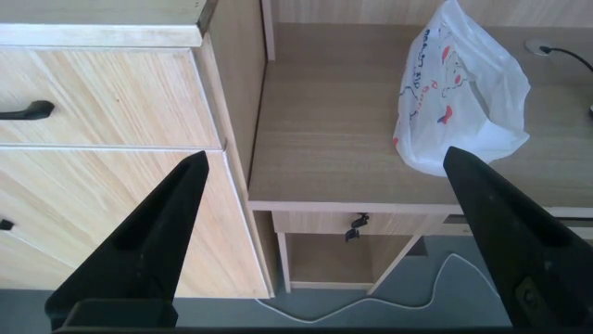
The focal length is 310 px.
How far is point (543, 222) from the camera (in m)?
0.09
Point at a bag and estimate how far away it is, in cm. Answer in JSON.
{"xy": [464, 89], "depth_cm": 38.8}
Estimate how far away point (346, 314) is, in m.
1.03
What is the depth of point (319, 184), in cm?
46.5
